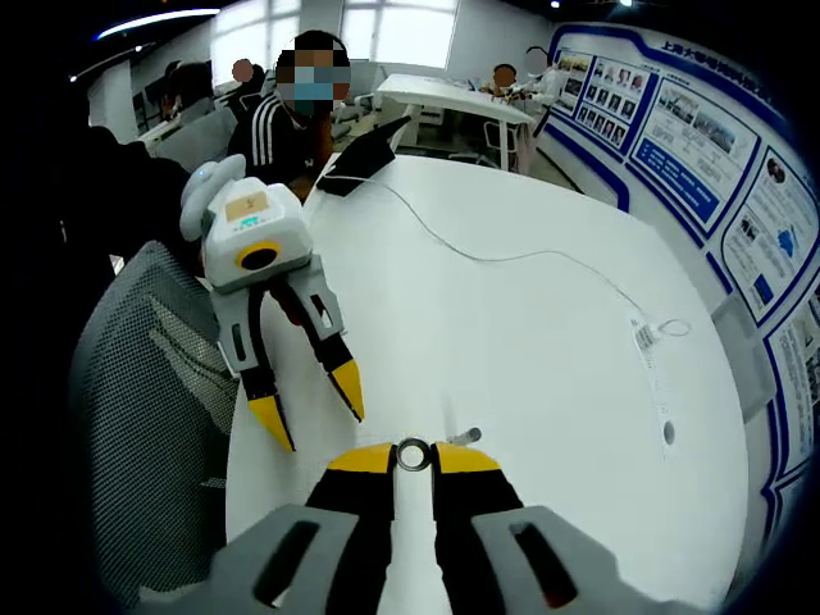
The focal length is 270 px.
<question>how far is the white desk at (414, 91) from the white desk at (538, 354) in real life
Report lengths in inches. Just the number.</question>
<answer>78.1</answer>
